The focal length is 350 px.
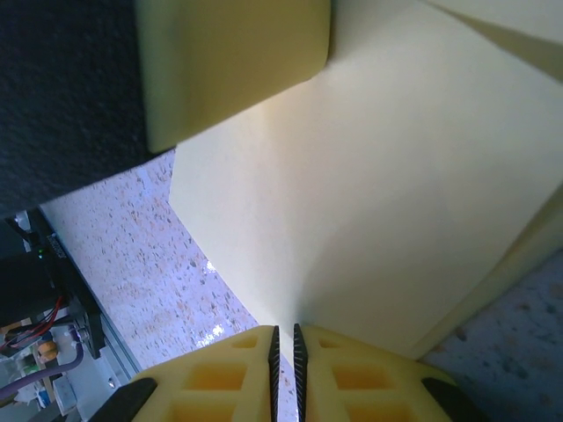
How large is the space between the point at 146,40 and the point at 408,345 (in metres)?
0.069

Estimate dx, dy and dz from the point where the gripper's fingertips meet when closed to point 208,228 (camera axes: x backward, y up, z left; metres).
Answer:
(-0.024, 0.030, 0.027)

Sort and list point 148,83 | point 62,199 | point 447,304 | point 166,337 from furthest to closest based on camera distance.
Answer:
point 62,199
point 166,337
point 447,304
point 148,83

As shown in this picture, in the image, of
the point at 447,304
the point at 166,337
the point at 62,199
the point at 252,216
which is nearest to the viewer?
the point at 447,304

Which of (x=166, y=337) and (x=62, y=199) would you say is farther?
(x=62, y=199)

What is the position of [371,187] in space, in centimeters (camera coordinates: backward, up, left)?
(-6.7, 0.5, -1.7)

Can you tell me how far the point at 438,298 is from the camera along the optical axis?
0.062 meters

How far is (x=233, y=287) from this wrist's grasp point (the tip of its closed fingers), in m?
0.030

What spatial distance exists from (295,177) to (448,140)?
36mm

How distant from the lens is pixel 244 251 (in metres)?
0.104

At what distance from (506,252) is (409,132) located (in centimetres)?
2.4

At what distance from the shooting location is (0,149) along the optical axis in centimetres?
3.5

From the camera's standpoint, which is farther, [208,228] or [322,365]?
[208,228]

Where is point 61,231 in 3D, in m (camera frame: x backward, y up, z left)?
(-0.328, -0.016, 0.213)

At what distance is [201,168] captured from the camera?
0.362 ft

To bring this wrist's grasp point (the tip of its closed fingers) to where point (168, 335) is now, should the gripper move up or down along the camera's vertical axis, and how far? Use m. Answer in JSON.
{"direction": "down", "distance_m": 0.028}

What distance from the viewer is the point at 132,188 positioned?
160mm

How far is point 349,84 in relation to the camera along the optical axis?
64 mm

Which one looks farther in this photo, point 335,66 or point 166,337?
point 166,337

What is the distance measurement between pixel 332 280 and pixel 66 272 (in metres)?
0.322

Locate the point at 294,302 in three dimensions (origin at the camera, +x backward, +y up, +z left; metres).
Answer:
(-0.093, -0.024, -0.003)

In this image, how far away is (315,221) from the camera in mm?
80

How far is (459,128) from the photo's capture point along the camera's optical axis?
5.2 centimetres

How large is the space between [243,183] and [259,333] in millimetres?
40

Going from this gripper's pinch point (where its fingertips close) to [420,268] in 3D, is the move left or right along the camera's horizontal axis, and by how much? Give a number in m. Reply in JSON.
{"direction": "right", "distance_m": 0.024}

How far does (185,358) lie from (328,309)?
35mm

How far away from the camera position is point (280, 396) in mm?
112
